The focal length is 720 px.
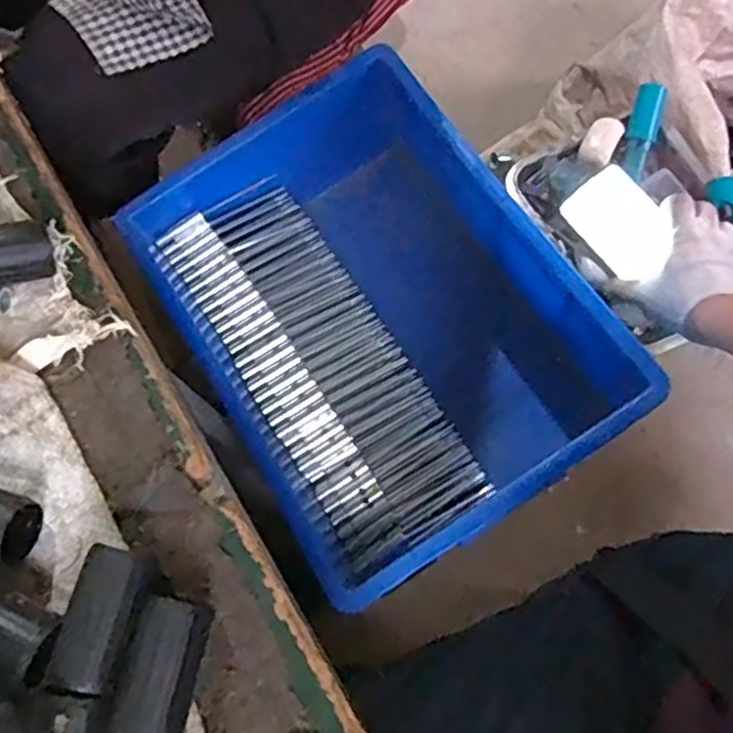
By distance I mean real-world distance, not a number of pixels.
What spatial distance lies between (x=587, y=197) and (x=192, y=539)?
0.514m

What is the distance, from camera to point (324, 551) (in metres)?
0.571

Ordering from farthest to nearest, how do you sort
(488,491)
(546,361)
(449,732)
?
(546,361), (488,491), (449,732)

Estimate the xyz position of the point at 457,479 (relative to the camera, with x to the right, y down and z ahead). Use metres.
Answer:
(0.081, 0.099, 0.641)

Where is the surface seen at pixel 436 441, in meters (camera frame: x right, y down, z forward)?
(0.064, 0.067, 0.652)

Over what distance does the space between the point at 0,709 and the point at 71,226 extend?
10.58 inches

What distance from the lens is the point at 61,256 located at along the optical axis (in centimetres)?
42.7

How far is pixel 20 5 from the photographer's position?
0.868m

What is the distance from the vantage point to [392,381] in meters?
0.661

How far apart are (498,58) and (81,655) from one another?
3.688ft

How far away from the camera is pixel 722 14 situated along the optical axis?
884 millimetres

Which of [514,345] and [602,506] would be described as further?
[602,506]

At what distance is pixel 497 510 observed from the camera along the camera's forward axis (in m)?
0.547

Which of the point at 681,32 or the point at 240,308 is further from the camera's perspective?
the point at 681,32

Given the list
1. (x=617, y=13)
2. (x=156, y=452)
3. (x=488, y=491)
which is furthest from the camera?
(x=617, y=13)

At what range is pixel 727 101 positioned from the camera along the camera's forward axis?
3.145 feet

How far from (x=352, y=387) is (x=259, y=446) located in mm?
104

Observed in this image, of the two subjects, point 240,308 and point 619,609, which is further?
point 240,308

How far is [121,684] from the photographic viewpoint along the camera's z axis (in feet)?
1.095

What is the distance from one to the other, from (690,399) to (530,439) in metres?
0.380

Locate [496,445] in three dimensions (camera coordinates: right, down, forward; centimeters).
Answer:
(12.3, 7.5, 68.7)

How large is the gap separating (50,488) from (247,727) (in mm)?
160

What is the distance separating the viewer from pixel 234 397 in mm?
598
